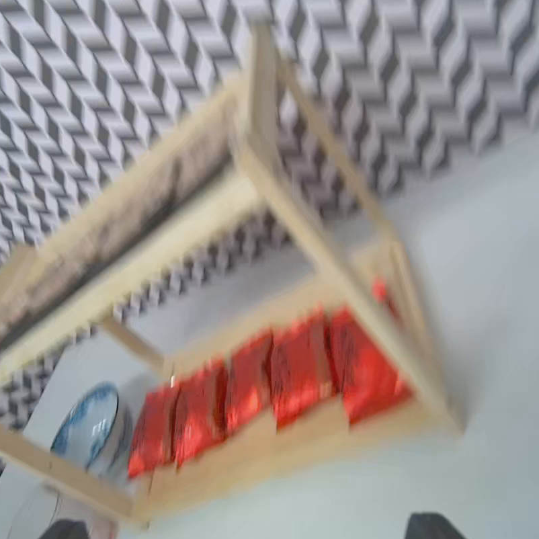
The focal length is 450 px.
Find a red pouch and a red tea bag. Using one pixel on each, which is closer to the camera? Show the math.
Red pouch: at (302, 384), depth ≈ 33.4 cm
Red tea bag: at (199, 406), depth ≈ 39.7 cm
Comparison: 33.4 < 39.7
Closer to the camera: red pouch
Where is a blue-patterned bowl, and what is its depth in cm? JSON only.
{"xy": [92, 437], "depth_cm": 50.9}
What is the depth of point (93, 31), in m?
0.469
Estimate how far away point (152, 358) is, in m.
0.527
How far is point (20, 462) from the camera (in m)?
0.371
